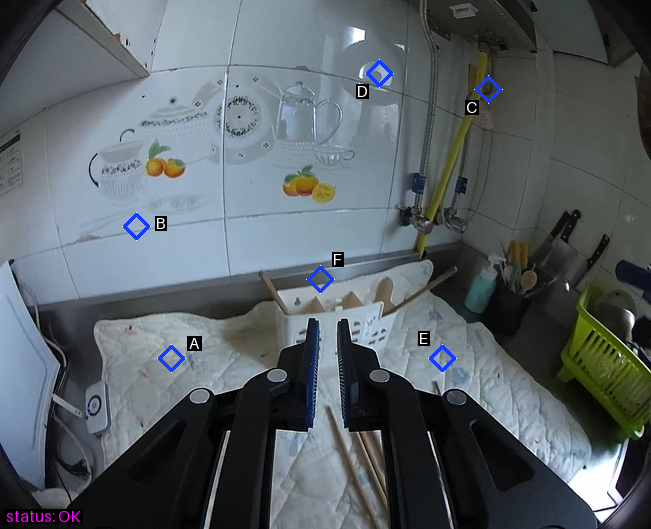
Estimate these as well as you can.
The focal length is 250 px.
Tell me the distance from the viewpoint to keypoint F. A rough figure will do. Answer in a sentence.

The distance between the lens and keypoint F is 495 millimetres.

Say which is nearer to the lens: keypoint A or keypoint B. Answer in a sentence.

When keypoint A and keypoint B are compared by distance to the camera, the closer is keypoint B.

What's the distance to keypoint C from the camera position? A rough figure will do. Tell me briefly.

Keypoint C is at a depth of 388 millimetres.

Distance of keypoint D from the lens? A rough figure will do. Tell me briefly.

The scene depth at keypoint D is 362 millimetres.

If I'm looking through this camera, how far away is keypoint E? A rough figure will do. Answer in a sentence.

In this image, the depth of keypoint E is roughly 431 millimetres.

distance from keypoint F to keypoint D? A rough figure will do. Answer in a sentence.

The straight-line distance between keypoint F and keypoint D is 421 millimetres.

